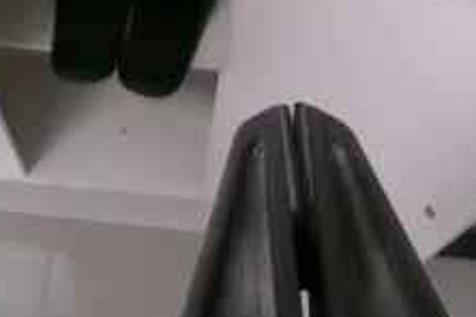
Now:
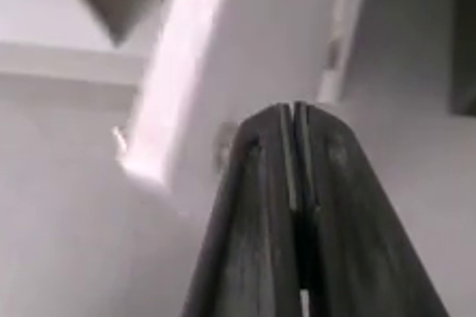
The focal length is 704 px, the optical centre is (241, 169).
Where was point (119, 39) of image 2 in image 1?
[28, 167]
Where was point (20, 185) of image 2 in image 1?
out of view
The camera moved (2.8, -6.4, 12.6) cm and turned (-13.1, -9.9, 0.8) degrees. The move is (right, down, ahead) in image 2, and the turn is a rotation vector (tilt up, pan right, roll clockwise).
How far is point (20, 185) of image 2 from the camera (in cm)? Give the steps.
Match in image 1: out of view, so can't triangulate
Depth ≈ 107.0 cm
